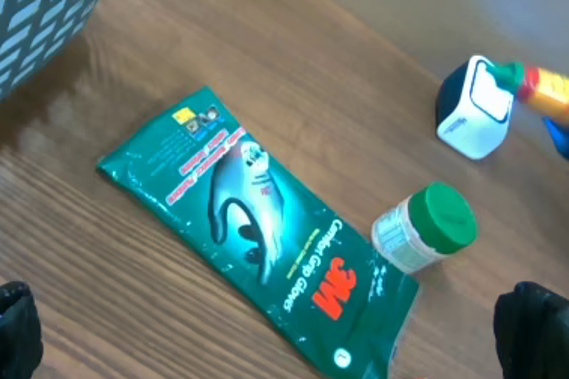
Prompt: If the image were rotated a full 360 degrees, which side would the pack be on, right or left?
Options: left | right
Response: left

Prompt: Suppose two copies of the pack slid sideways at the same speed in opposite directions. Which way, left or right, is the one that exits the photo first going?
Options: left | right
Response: left

